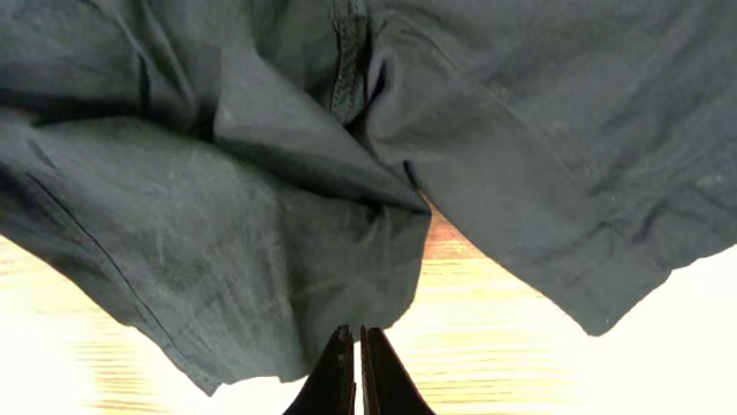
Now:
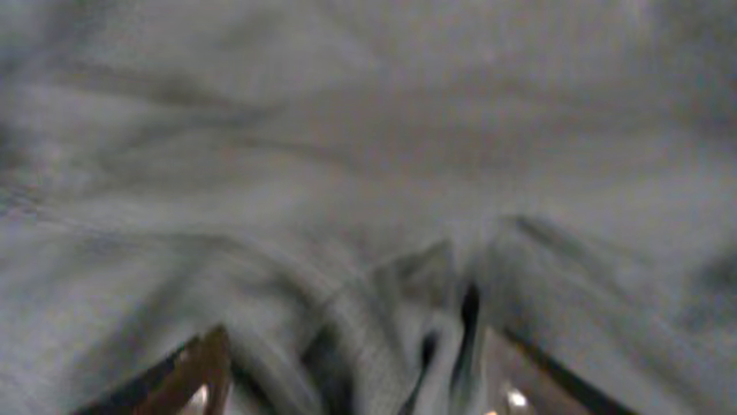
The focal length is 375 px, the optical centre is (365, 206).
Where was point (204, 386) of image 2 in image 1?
on the gripper
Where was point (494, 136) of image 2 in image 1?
out of view
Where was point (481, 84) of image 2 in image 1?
out of view
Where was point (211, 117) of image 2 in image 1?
out of view
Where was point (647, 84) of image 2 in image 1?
out of view
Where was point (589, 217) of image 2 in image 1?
out of view
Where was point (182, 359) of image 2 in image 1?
on the gripper
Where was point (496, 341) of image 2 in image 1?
on the gripper
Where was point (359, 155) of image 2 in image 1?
out of view
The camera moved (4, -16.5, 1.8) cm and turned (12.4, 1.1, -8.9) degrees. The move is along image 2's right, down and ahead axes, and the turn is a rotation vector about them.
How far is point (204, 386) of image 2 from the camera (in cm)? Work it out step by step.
In image 1: it moves with the camera, so can't triangulate
Depth by eye: about 7.7 cm
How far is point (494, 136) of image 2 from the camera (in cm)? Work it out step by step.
In image 1: out of view, so can't triangulate
Depth by eye: about 12.6 cm
